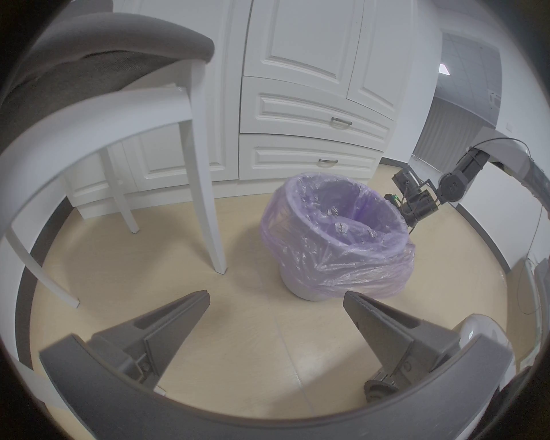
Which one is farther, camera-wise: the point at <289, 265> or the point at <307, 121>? the point at <307, 121>
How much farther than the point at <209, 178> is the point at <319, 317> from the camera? roughly 0.102 m
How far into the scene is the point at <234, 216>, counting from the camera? roughly 0.536 m
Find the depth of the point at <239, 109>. roughly 0.392 m
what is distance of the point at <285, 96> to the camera roughly 0.399 m
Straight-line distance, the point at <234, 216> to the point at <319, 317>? roughly 0.422 m
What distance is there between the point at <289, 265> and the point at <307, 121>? roughly 0.517 m
